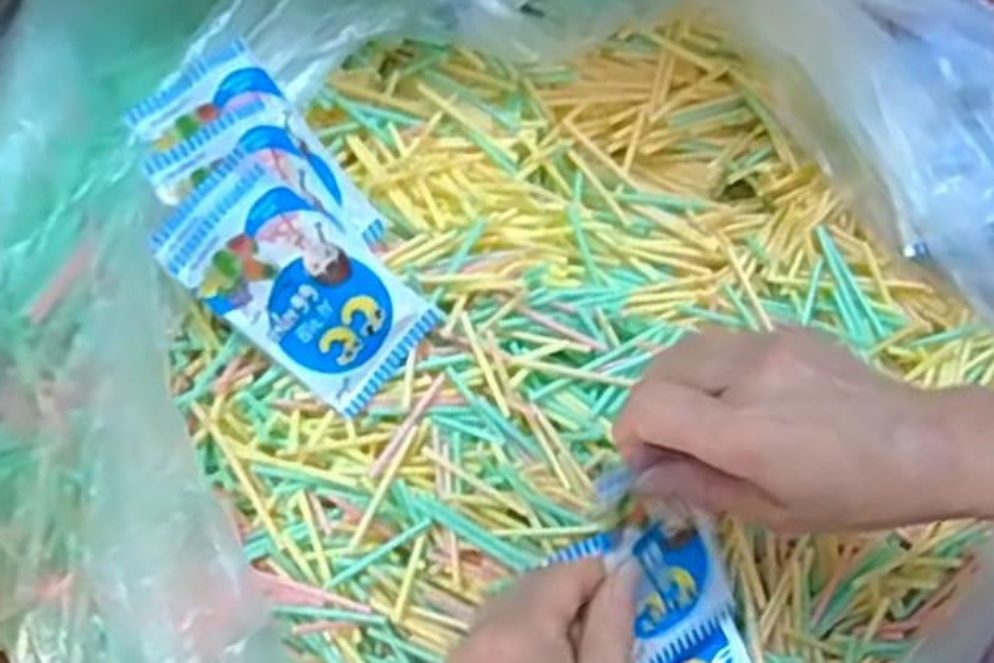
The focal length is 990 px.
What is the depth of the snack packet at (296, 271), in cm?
45.4
